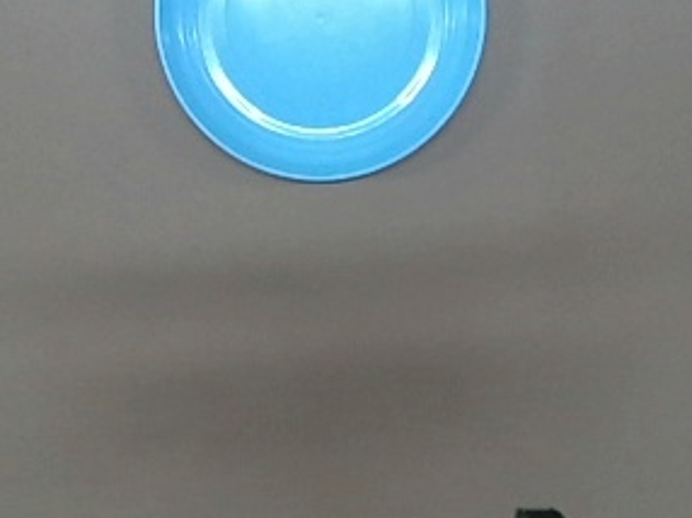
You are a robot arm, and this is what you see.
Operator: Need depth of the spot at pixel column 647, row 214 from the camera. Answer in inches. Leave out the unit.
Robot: 23.7
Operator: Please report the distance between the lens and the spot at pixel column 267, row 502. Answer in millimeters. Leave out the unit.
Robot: 641
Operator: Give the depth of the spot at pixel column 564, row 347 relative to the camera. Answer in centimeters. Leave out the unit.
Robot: 62.1
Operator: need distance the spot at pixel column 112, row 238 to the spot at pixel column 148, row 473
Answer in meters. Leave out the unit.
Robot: 0.161
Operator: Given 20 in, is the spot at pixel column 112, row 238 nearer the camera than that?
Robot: Nope.
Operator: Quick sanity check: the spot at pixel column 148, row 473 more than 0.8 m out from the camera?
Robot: Nope.
